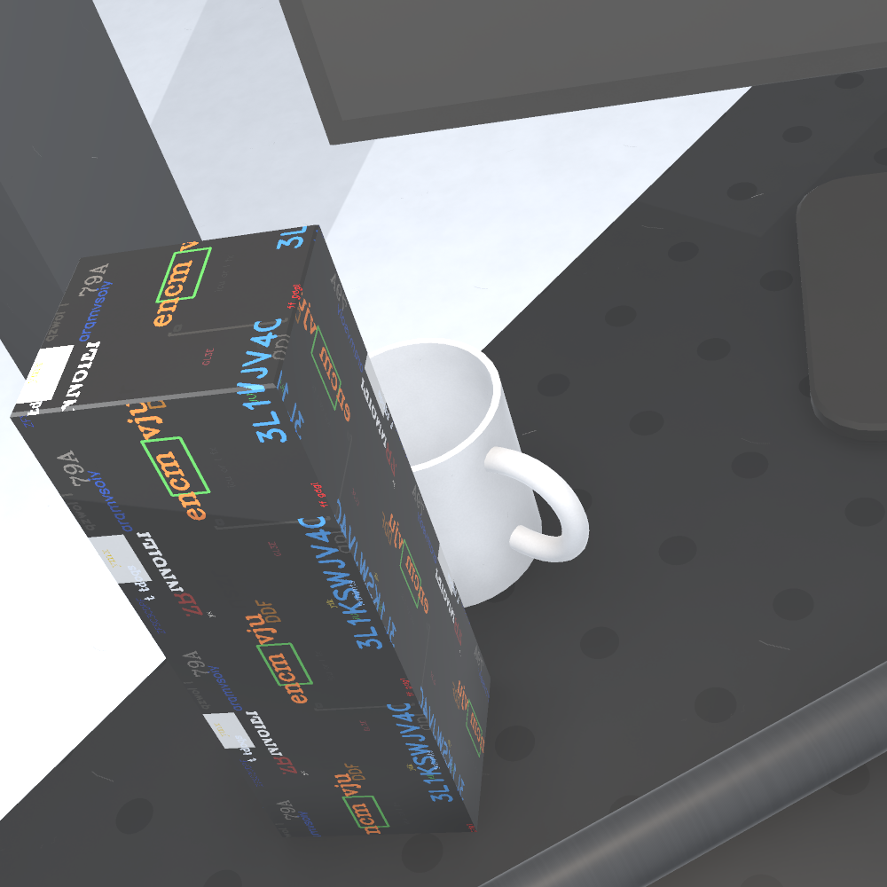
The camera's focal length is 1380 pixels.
1. Distance of the box at x=267, y=526 from camera < 0.2 m?
No
2. What's the range from the camera to point x=10, y=62?
1.568 m
3. Guess how far point x=414, y=518 is from the lens.
0.439 m
4. which one is more distant point x=62, y=529 or point x=331, y=805
Point x=62, y=529
5. Is the distance from the camera to point x=805, y=171 greater than the distance to point x=421, y=766?
Yes
